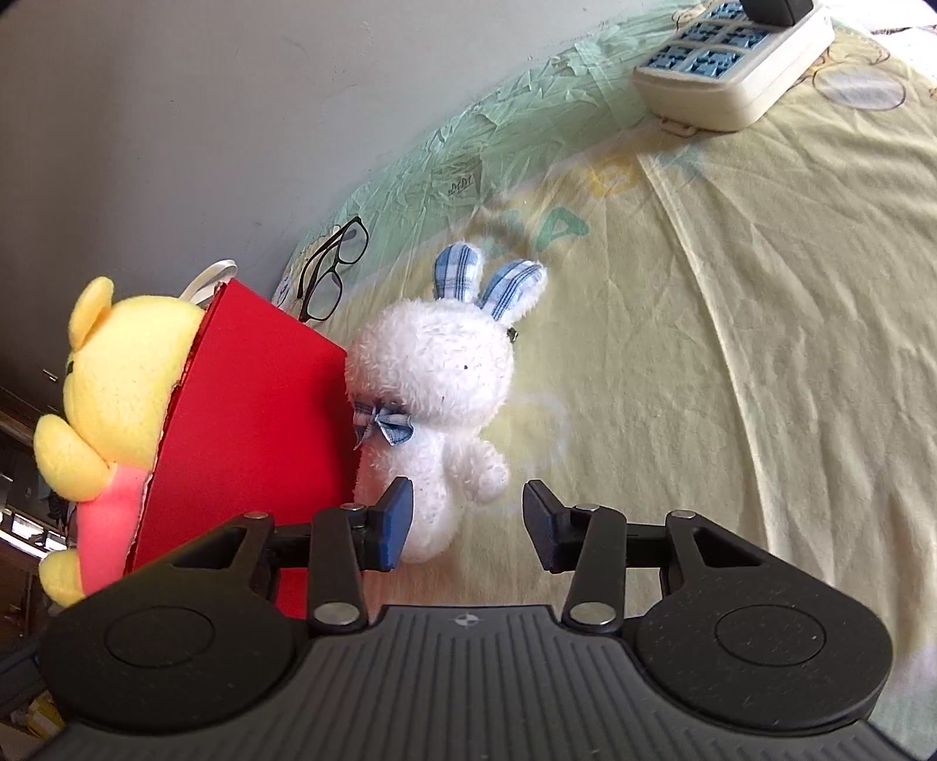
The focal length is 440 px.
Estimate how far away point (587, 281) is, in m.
0.220
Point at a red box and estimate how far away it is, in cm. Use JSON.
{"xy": [252, 421], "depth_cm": 20.5}
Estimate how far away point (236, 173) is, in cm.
55.7
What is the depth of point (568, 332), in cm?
21.5
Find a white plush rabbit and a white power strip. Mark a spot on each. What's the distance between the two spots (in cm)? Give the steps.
White plush rabbit: pixel (436, 404), depth ≈ 17.9 cm
White power strip: pixel (732, 64), depth ≈ 16.8 cm
Offset across the image ≈ 25.5 cm
Depth offset = 17.9 - 16.8 = 1.1 cm
Distance = √(offset across the image² + depth offset²) = √(25.5² + 1.1²) = 25.5 cm
